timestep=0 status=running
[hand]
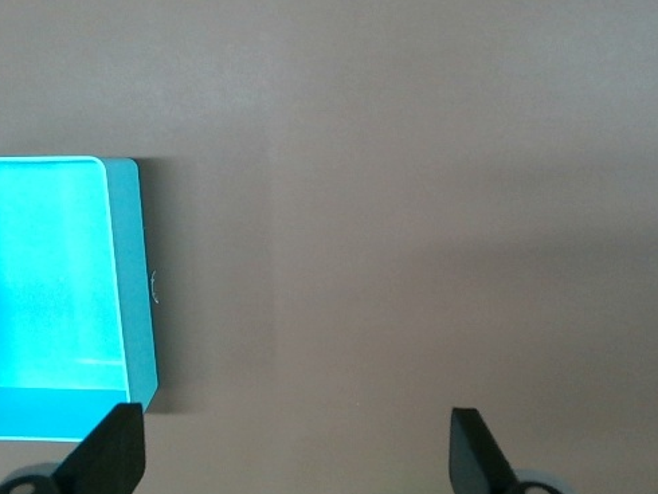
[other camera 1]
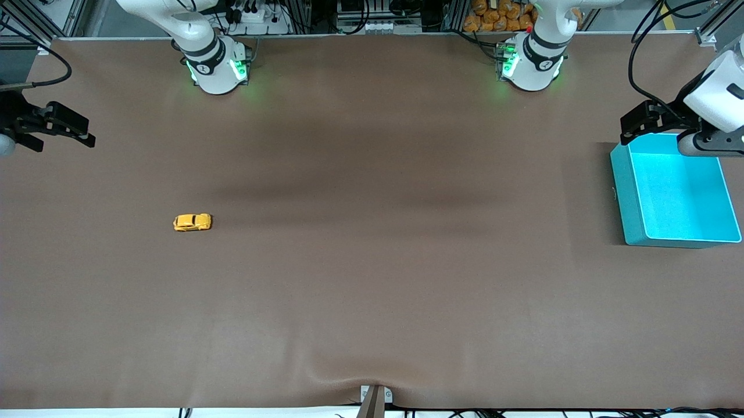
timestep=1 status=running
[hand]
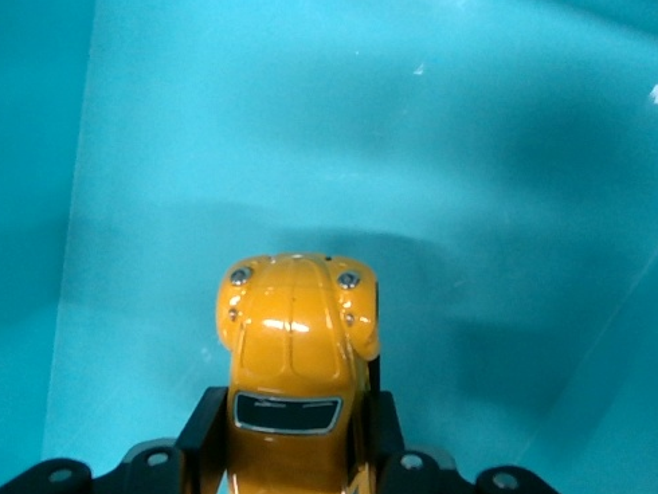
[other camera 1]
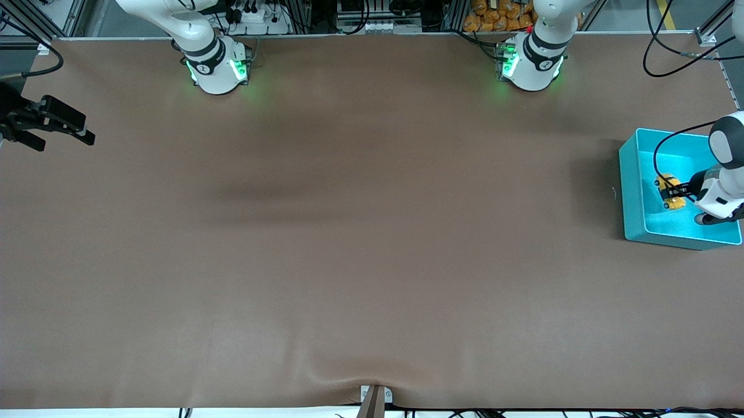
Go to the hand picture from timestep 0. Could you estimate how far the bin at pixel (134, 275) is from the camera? 608 mm
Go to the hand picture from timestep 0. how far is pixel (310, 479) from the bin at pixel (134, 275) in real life 357 mm
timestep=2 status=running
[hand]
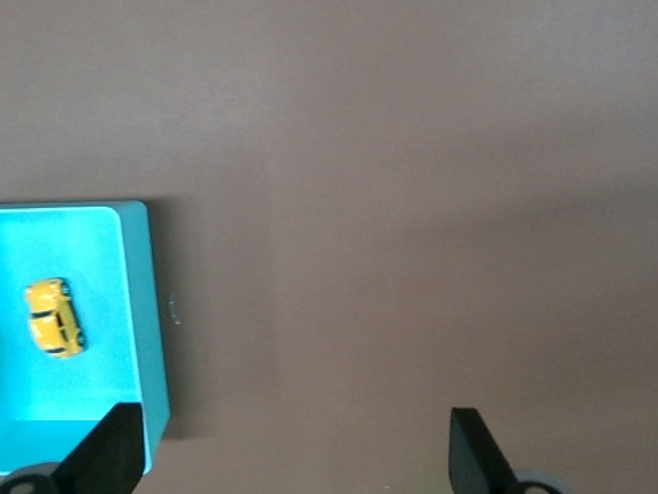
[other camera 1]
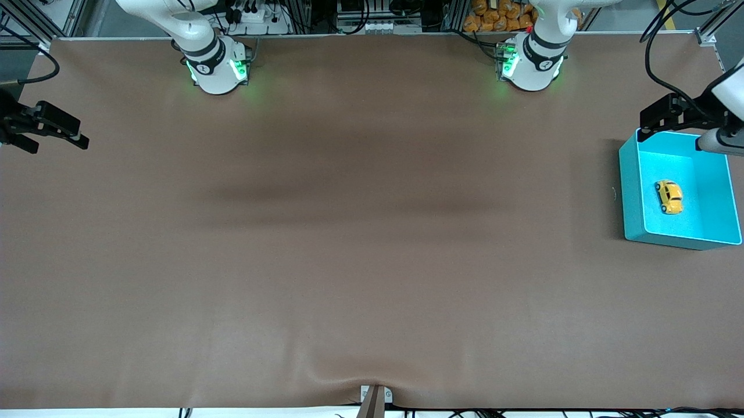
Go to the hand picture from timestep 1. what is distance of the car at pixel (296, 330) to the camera 137 mm
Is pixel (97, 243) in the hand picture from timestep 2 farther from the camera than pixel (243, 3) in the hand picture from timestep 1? Yes
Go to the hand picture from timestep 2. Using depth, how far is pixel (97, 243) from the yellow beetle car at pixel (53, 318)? 106 mm
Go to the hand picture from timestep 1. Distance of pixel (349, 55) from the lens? 180 mm
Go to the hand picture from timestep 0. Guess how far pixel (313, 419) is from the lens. 679 mm
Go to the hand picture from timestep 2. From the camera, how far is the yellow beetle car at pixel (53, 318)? 642 mm
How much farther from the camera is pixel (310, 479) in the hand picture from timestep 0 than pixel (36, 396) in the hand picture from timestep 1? 448 mm
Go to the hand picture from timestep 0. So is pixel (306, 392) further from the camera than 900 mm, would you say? No
